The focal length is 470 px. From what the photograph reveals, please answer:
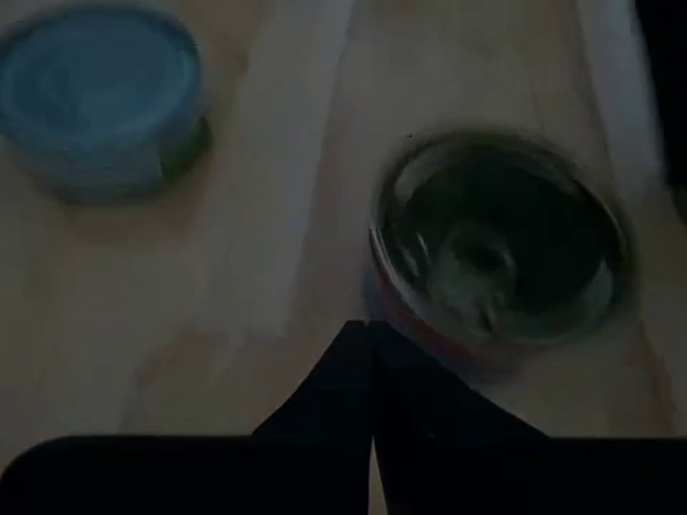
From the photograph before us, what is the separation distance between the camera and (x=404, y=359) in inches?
3.23

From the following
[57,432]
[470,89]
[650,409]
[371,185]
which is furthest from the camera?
[470,89]

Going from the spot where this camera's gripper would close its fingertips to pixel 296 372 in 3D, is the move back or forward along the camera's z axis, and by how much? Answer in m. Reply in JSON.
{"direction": "forward", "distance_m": 0.051}

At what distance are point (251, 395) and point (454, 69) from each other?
200 mm

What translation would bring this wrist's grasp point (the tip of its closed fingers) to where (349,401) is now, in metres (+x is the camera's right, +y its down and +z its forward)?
(-0.005, 0.001, -0.043)

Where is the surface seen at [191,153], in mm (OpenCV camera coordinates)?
(-65, -44, 195)

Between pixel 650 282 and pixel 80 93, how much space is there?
9.56 inches

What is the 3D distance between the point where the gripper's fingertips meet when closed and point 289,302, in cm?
6.9

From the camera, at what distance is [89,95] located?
0.577ft

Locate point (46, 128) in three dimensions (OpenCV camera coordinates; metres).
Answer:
(-0.110, -0.048, 0.165)

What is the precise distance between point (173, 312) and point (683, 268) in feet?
0.689

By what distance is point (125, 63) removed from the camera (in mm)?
186

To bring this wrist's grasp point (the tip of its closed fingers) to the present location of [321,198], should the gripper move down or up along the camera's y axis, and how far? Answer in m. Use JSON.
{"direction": "up", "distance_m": 0.045}

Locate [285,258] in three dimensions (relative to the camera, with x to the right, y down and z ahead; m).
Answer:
(-0.023, 0.000, 0.183)

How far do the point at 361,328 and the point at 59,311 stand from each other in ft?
0.405

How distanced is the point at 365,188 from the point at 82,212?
0.119 meters

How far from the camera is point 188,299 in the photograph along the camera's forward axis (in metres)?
0.170

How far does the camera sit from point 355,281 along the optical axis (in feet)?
0.594

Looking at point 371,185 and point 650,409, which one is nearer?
point 650,409

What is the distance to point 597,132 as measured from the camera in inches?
9.42

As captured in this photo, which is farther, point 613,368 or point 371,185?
point 371,185

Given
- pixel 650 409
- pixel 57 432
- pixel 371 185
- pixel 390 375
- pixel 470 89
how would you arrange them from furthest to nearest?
1. pixel 470 89
2. pixel 371 185
3. pixel 650 409
4. pixel 57 432
5. pixel 390 375

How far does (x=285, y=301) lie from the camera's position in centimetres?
17.4

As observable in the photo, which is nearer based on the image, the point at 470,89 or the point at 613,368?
the point at 613,368

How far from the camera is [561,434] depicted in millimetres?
160

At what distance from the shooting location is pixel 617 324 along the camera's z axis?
7.26 inches

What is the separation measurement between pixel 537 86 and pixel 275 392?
0.693 feet
